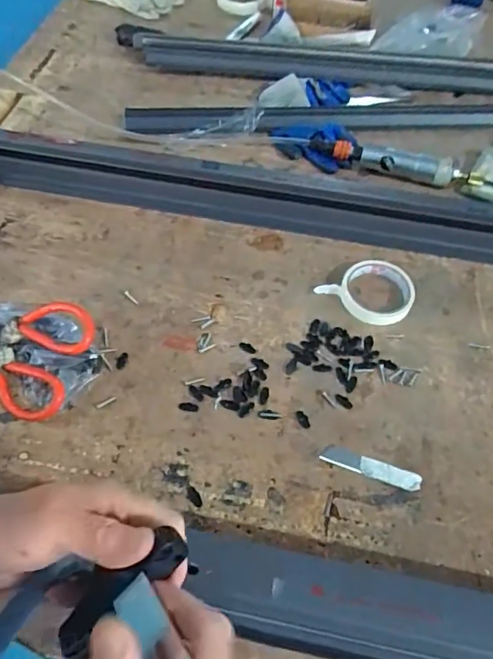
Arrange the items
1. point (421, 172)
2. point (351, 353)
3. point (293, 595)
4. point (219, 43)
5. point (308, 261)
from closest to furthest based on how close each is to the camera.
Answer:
point (293, 595) → point (351, 353) → point (308, 261) → point (421, 172) → point (219, 43)

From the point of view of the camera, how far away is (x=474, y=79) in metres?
0.889

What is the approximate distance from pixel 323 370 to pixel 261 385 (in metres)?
0.076

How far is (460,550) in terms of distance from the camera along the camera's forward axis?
1.566ft

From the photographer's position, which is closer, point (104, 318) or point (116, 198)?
point (104, 318)

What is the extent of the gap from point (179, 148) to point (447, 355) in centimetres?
51.9

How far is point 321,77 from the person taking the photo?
0.905m

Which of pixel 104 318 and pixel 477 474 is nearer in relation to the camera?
pixel 477 474

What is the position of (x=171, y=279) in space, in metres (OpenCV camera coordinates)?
(-0.097, -0.065, 0.641)

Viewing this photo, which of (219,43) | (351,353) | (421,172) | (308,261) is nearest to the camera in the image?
(351,353)

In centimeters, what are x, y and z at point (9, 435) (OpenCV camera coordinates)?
(-25.9, 11.5, 52.8)

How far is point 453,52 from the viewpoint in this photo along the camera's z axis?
2.903 feet

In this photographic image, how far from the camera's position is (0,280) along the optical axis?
64.0 centimetres

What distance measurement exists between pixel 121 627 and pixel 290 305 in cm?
45.8

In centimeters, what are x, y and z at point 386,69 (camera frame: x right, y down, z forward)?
(25.2, -46.6, 89.7)

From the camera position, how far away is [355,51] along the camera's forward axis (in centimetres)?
90.2

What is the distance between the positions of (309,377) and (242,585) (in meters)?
0.252

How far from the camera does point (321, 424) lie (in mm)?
546

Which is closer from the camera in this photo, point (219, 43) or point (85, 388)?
point (85, 388)

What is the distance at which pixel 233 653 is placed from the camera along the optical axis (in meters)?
0.422

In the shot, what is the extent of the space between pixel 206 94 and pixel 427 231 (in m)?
0.464

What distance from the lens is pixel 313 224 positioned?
0.721 meters

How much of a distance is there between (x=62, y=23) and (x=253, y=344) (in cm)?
83.7
